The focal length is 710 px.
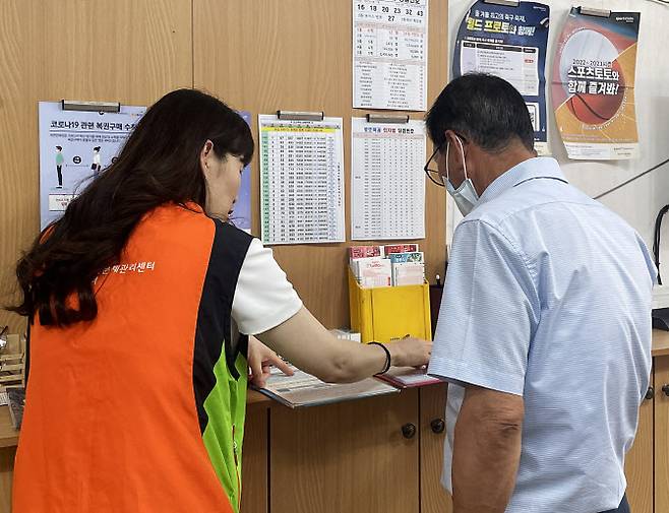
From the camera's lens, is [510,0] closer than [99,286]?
No

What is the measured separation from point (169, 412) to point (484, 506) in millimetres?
536

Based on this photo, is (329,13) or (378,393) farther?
(329,13)

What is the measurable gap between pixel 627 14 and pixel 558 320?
206 centimetres

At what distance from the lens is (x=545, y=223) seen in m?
1.17

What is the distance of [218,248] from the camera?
117 cm

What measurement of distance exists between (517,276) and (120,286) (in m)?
0.64

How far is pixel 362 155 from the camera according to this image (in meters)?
2.21

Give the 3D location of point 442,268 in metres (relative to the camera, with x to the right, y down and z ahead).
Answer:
(0.36, 0.04, 2.36)

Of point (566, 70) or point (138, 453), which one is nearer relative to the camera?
point (138, 453)

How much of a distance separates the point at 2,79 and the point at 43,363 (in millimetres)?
917

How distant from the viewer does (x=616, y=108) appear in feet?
9.09

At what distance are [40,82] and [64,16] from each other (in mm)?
182

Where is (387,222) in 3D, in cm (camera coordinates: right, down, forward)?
(17, -11, 225)

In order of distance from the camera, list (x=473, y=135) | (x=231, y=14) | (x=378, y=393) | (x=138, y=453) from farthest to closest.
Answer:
(x=231, y=14)
(x=378, y=393)
(x=473, y=135)
(x=138, y=453)

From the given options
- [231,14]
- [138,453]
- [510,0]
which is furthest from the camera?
[510,0]

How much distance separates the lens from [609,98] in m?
2.75

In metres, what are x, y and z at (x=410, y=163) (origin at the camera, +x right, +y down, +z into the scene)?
(0.24, -0.30, 2.28)

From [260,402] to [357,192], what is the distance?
803mm

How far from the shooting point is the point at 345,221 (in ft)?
7.20

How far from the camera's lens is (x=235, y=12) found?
2004mm

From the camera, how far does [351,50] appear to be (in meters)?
2.18

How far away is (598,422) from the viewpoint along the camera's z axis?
1190 millimetres
